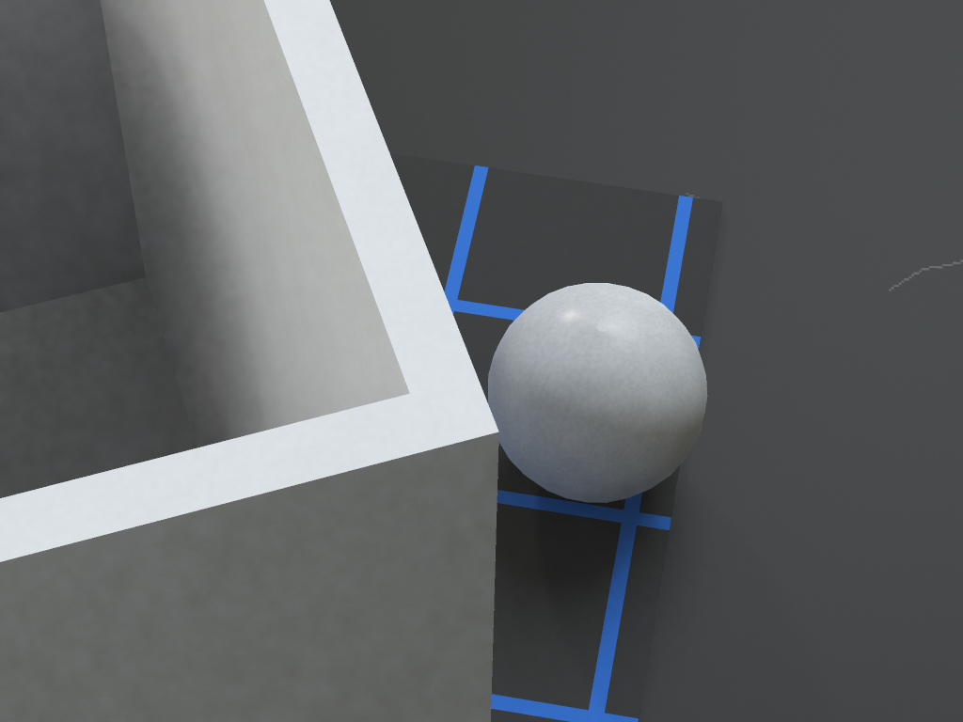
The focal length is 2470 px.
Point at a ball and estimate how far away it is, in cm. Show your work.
Pixel: (597, 392)
Endpoints: (597, 283), (597, 501)
Apparent span = 501 − 283 = 218 px
Real span ≈ 3.9 cm
Depth = focal length × real span / apparent span = 2470 × 3.9 / 218 = 44.2 cm
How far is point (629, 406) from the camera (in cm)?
42.8
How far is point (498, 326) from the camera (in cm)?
48.1
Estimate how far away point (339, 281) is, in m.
0.23
